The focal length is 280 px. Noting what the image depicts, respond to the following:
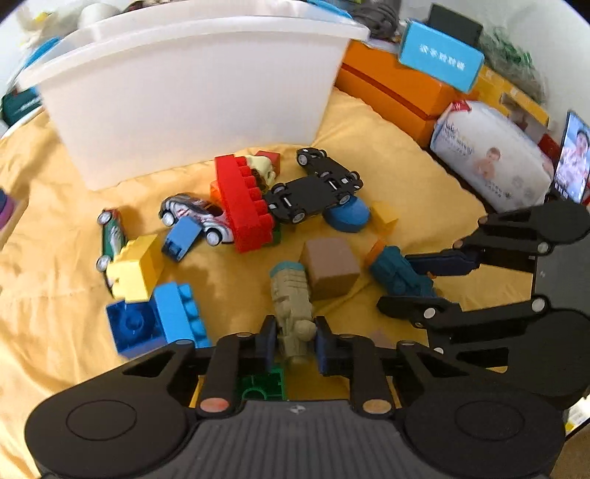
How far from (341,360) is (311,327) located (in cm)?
3.8

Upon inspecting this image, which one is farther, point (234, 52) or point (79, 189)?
point (79, 189)

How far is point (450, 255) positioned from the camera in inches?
6.03

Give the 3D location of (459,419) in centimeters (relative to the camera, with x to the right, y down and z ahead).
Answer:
(3.8, 3.7, 4.8)

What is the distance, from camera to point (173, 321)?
131mm

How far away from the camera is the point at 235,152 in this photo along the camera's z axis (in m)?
0.230

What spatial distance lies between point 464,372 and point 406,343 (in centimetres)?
2.8

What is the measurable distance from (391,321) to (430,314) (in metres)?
0.040

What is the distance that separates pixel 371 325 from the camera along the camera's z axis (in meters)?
0.166

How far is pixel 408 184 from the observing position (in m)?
0.243

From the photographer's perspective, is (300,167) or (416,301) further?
(300,167)

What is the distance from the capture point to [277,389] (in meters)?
0.122

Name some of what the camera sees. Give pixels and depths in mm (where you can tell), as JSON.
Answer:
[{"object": "green brick", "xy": [261, 385]}, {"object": "white bin", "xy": [192, 99], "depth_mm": 165}]

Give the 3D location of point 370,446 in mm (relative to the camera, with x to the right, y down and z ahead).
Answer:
(15, 38, 46)

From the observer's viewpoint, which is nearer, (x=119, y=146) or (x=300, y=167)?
(x=119, y=146)

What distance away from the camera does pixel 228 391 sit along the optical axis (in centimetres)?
6.5

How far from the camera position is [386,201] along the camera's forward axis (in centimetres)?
22.6

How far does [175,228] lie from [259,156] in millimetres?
88
